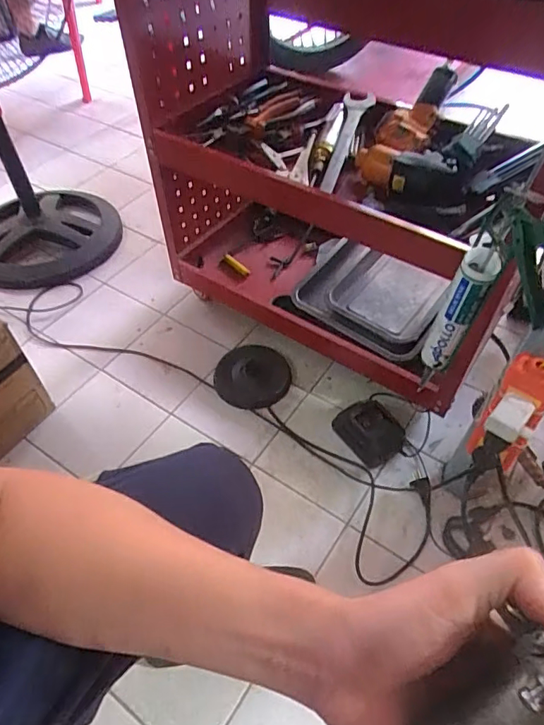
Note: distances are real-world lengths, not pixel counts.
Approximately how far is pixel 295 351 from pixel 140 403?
0.330m

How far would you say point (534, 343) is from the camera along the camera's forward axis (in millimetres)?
569

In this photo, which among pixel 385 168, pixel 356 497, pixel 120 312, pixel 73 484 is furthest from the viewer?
pixel 120 312

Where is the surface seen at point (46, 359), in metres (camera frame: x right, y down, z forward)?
(-0.478, -0.007, 1.047)

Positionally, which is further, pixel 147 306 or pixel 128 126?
pixel 128 126

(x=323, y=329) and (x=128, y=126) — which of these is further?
(x=128, y=126)

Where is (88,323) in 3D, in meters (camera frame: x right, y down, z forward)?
(-0.404, -0.086, 1.088)

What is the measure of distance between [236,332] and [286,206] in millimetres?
388

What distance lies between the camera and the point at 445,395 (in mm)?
847

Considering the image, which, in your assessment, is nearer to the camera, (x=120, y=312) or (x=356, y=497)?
(x=356, y=497)

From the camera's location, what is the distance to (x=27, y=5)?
62.28 inches

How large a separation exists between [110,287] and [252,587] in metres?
1.017

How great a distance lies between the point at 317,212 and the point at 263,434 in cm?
41.5

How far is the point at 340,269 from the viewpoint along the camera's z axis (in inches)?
40.41

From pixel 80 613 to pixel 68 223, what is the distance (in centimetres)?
109.2

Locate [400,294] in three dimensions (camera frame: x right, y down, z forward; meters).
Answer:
(0.264, -0.140, 1.014)

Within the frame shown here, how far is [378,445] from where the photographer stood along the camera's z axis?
2.927 feet

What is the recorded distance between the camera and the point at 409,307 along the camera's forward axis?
3.332 ft

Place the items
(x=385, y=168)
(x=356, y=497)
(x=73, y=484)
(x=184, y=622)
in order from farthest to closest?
1. (x=356, y=497)
2. (x=385, y=168)
3. (x=73, y=484)
4. (x=184, y=622)

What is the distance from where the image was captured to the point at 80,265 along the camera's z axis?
1197mm

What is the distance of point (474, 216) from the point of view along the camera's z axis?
71.8cm

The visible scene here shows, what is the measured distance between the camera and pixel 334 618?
0.763 feet

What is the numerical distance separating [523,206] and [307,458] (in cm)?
54.9
